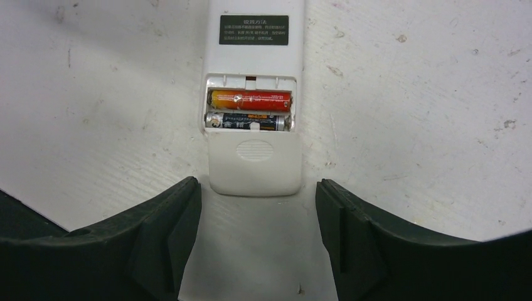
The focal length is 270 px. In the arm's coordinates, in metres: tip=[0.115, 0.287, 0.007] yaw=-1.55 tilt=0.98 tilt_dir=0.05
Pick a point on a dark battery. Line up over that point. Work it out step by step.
Dark battery: pixel (222, 120)
Going straight down, the gripper lands at: (258, 183)
Gap right in the image ≈ -0.019 m
Gap up in the image ≈ 0.033 m
Image right, in the arm's axes = (cos(yaw), sin(yaw)) = (cos(-1.55), sin(-1.55)) = (0.021, -1.000)
Image up, in the arm's axes = (-sin(yaw), cos(yaw)) = (1.000, 0.021)
Move = gap right × image right + gap up × image up = -0.019 × (0.021, -1.000) + 0.033 × (1.000, 0.021) = (0.033, 0.020) m
New position = tip + move = (0.115, 0.287) + (0.033, 0.020) = (0.148, 0.307) m
Distance to move = √(0.033² + 0.020²) = 0.039 m
Lined up to begin with (within 0.02 m)? 0.039 ≥ 0.02, so no
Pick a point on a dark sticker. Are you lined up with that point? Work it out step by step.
Dark sticker: pixel (244, 29)
Going straight down, the gripper lands at: (258, 183)
Gap right in the image ≈ -0.006 m
Gap up in the image ≈ 0.082 m
Image right, in the arm's axes = (cos(yaw), sin(yaw)) = (cos(-1.55), sin(-1.55)) = (0.021, -1.000)
Image up, in the arm's axes = (-sin(yaw), cos(yaw)) = (1.000, 0.021)
Move = gap right × image right + gap up × image up = -0.006 × (0.021, -1.000) + 0.082 × (1.000, 0.021) = (0.082, 0.008) m
New position = tip + move = (0.115, 0.287) + (0.082, 0.008) = (0.197, 0.295) m
Distance to move = √(0.082² + 0.008²) = 0.082 m
Lined up (within 0.02 m)? 0.082 ≥ 0.02, so no
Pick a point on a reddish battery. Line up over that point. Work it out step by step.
Reddish battery: pixel (229, 100)
Going straight down, the gripper lands at: (258, 183)
Gap right in the image ≈ -0.015 m
Gap up in the image ≈ 0.044 m
Image right, in the arm's axes = (cos(yaw), sin(yaw)) = (cos(-1.55), sin(-1.55)) = (0.021, -1.000)
Image up, in the arm's axes = (-sin(yaw), cos(yaw)) = (1.000, 0.021)
Move = gap right × image right + gap up × image up = -0.015 × (0.021, -1.000) + 0.044 × (1.000, 0.021) = (0.044, 0.016) m
New position = tip + move = (0.115, 0.287) + (0.044, 0.016) = (0.159, 0.303) m
Distance to move = √(0.044² + 0.016²) = 0.047 m
Lined up to begin with (within 0.02 m)? 0.047 ≥ 0.02, so no
